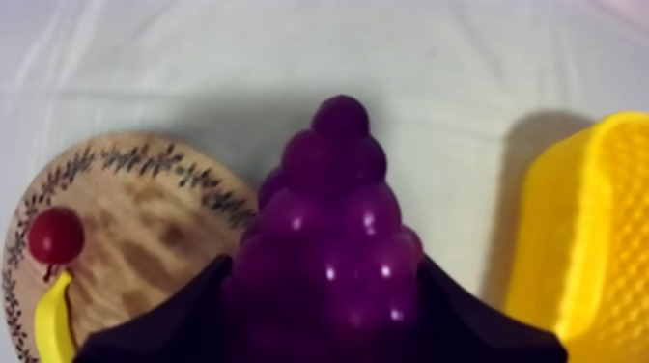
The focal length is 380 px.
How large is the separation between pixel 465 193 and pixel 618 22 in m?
0.313

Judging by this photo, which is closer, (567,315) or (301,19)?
(567,315)

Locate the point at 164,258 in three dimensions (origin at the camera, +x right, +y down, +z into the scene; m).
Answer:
(-0.134, 0.059, 0.270)

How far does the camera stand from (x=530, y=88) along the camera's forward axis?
12.15 inches

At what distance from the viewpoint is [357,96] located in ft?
0.958

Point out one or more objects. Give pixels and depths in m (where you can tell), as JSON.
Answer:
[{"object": "grapes", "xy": [331, 241]}, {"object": "basket", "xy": [589, 252]}, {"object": "board", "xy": [136, 223], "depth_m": 0.269}]

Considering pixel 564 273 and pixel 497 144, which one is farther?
pixel 497 144

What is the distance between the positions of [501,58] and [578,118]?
0.102m

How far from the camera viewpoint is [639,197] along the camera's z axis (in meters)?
0.282

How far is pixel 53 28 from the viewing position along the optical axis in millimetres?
268

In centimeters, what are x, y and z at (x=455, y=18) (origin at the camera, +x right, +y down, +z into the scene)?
(10.8, -14.9, 30.4)

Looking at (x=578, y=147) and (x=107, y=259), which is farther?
(x=107, y=259)

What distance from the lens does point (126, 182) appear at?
26.6 cm

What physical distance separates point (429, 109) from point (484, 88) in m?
0.059

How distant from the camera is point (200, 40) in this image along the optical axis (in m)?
0.282

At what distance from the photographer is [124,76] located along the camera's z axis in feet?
0.901

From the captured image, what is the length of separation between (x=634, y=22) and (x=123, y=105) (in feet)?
1.887

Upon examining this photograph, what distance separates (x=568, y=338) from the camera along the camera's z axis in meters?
0.299
